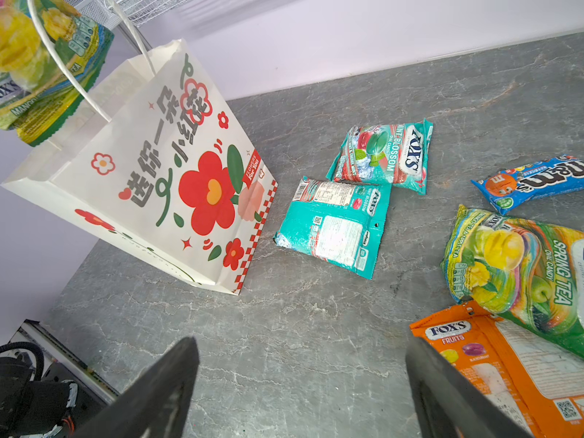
### depth check: point <21, 207> beyond point <520, 315>? Yes or no?
Yes

### depth check: the orange packet at pixel <515, 378> beyond point <128, 288>? Yes or no?
No

### depth check: point <484, 204> beyond point <360, 79>? Yes or no?
No

### depth check: point <43, 277> beyond point <545, 196>? Yes or no?
Yes

### How far apart are the orange packet at pixel <515, 378> and point <484, 204> in real space, point to point?
Looks like 7.5 inches.

